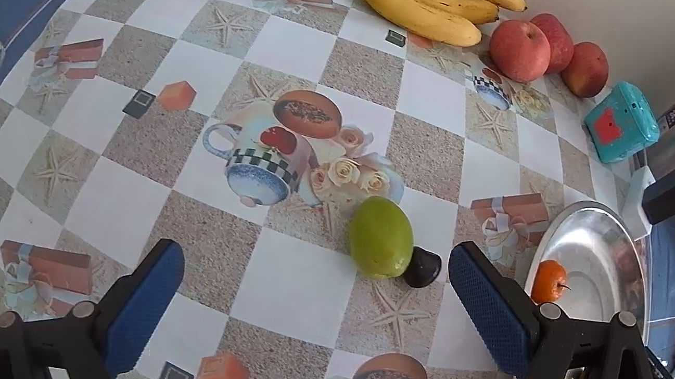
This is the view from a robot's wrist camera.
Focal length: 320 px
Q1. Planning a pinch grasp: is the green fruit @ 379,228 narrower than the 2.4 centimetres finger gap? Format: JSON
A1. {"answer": false}

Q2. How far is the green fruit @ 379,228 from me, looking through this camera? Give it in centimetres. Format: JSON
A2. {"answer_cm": 17.9}

